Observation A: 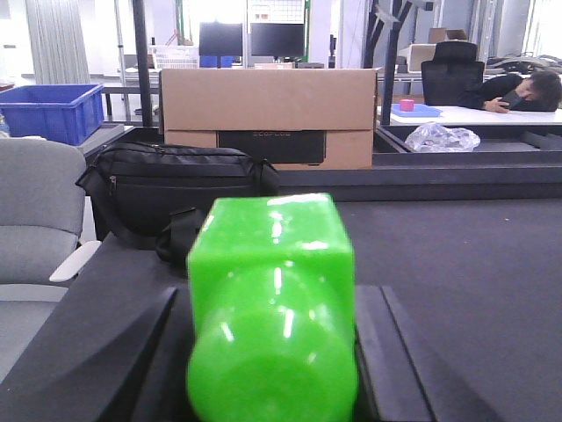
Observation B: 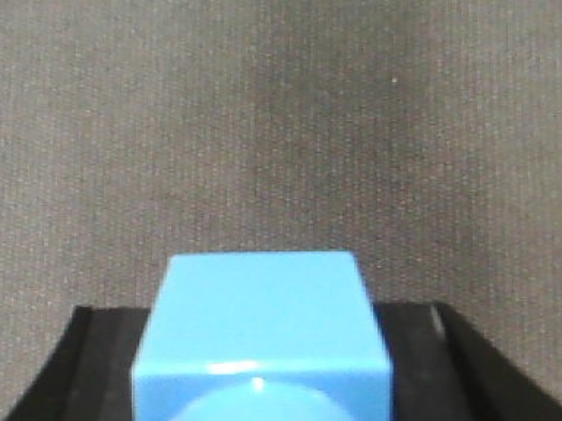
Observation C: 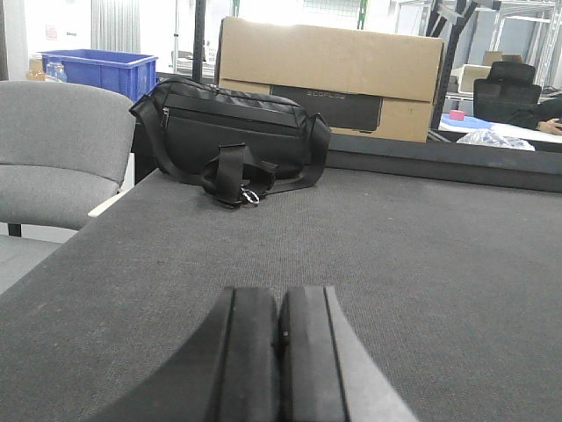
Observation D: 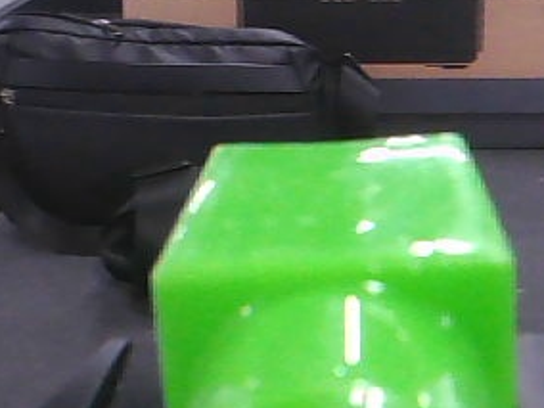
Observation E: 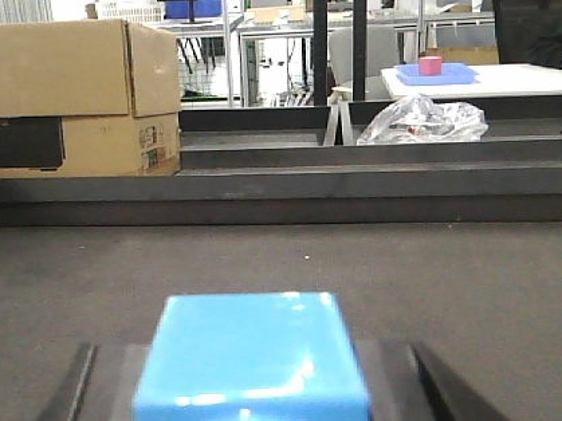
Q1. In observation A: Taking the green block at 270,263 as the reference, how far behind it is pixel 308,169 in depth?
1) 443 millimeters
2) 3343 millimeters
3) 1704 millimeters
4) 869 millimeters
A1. 4)

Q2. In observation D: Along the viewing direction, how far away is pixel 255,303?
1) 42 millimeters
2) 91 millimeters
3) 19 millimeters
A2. 2)

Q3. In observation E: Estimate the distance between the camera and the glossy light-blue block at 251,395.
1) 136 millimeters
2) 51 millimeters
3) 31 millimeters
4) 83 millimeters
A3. 4)

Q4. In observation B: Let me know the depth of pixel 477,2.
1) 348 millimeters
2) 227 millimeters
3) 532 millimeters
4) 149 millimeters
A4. 2)

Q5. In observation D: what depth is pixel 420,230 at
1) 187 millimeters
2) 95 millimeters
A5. 2)

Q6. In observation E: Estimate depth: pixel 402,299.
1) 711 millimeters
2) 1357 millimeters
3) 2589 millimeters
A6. 1)

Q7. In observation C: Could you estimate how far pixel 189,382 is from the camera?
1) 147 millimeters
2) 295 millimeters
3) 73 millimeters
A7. 3)

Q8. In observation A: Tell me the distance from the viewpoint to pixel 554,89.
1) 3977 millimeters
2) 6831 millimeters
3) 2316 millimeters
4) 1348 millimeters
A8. 3)

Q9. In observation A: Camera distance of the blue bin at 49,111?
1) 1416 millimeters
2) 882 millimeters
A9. 1)

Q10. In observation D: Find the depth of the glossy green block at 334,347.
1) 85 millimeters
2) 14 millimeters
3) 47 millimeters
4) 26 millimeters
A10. 1)

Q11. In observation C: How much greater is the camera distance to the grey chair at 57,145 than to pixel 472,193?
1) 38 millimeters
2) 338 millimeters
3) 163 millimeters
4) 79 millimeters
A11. 2)

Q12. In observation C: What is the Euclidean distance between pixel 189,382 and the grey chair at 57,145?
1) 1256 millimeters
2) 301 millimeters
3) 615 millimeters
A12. 1)

